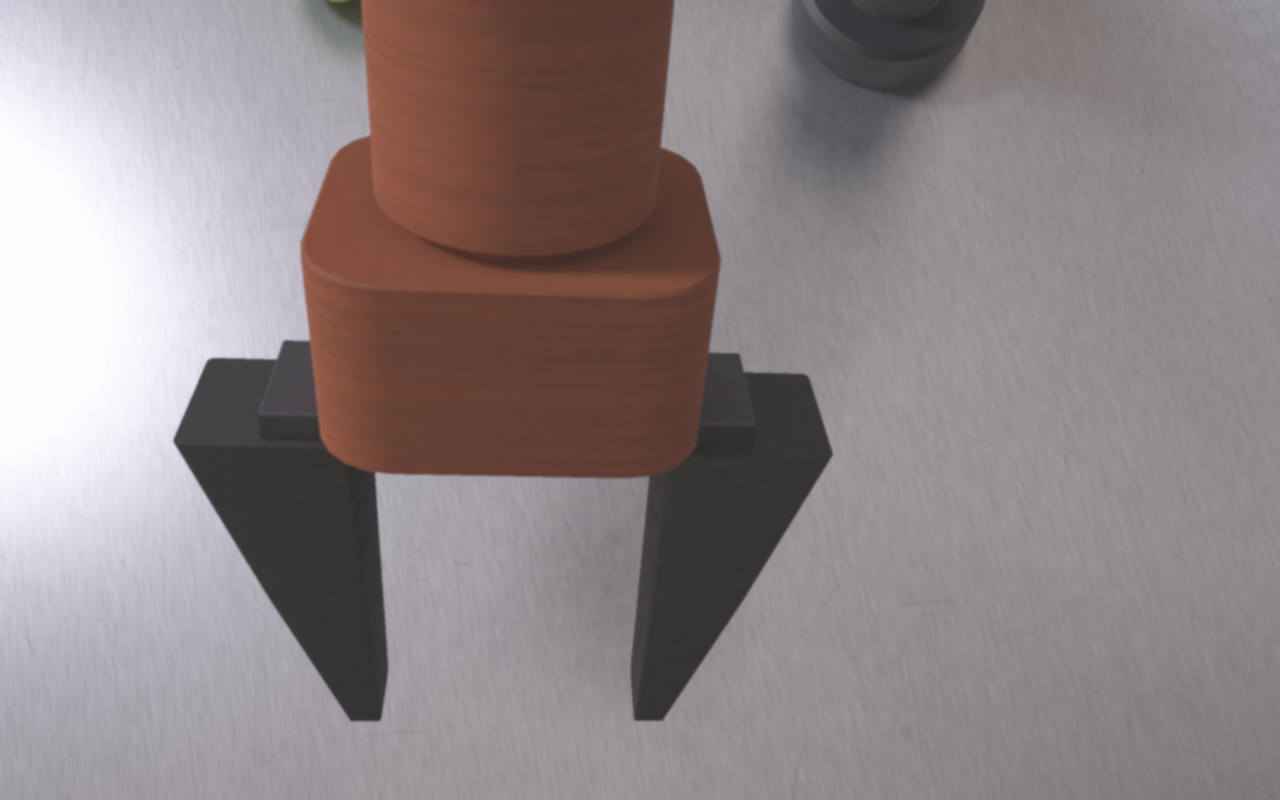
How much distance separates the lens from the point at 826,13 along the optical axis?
0.597 meters

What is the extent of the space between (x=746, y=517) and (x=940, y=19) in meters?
0.460

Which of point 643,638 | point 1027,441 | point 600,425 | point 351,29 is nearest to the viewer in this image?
point 600,425

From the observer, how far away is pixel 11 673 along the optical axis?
558mm

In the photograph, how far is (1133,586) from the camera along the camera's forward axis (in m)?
0.563

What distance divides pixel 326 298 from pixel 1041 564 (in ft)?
1.567

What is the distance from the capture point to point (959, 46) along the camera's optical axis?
0.608 meters

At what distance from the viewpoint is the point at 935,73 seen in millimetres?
622

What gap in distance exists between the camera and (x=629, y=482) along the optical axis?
577 millimetres

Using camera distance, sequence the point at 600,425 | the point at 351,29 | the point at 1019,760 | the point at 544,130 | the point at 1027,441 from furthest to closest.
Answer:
the point at 351,29 → the point at 1027,441 → the point at 1019,760 → the point at 600,425 → the point at 544,130

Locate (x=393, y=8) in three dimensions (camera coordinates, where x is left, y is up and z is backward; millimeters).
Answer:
(33, 52, -153)

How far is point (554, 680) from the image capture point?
0.555m

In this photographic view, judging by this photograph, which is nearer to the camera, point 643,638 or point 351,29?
point 643,638

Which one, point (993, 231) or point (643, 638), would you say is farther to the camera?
point (993, 231)

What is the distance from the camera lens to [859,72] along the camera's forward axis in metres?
0.612

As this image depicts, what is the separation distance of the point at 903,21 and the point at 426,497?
0.349 meters

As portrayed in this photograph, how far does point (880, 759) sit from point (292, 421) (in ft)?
1.393

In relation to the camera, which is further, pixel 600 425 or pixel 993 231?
pixel 993 231

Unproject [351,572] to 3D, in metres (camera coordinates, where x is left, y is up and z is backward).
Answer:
(0.056, -0.033, -0.220)

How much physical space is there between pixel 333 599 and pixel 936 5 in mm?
496

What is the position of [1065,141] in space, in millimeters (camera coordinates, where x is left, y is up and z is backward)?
(-231, 140, -618)

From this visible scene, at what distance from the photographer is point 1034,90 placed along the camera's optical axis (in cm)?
62.5

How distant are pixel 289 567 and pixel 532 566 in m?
0.353
